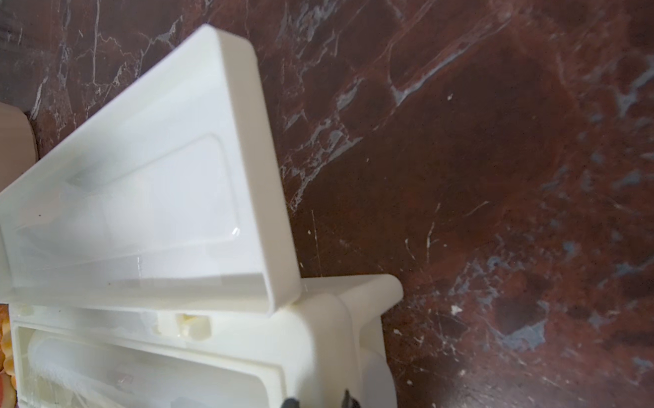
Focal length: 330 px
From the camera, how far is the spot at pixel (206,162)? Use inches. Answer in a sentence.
The spot at pixel (206,162) lies at roughly 4.1 in from the camera.
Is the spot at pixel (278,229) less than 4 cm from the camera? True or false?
False.
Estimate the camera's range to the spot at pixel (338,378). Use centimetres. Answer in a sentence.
Relative to the camera, the spot at pixel (338,378) sits at a depth of 9.1 cm.
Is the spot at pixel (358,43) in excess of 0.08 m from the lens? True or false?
True.
